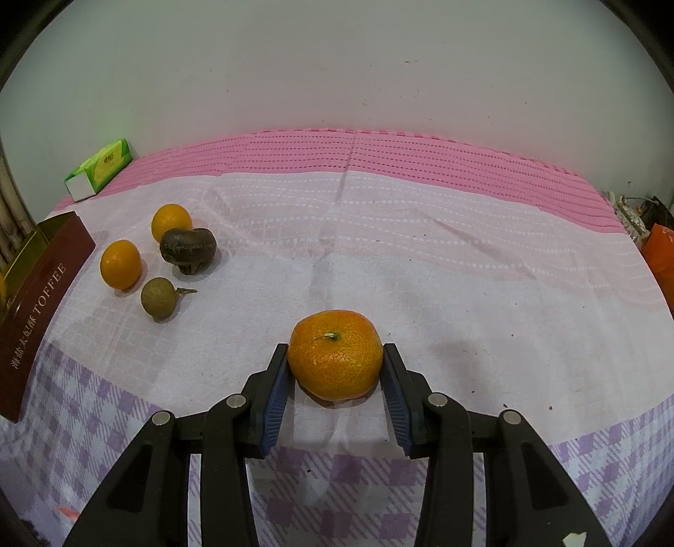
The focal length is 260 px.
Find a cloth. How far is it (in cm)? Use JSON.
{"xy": [485, 295], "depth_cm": 14.8}
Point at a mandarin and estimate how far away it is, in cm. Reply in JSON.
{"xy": [335, 356], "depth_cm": 9.6}
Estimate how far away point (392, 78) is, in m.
0.271
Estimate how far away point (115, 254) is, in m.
0.138
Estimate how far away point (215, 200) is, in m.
0.225
